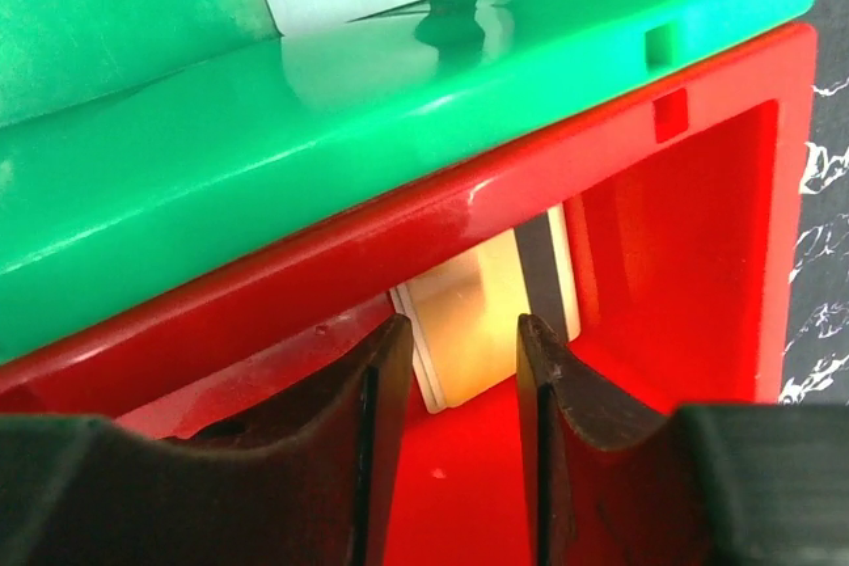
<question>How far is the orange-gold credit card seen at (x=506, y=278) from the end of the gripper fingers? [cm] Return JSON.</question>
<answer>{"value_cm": 3.3}</answer>
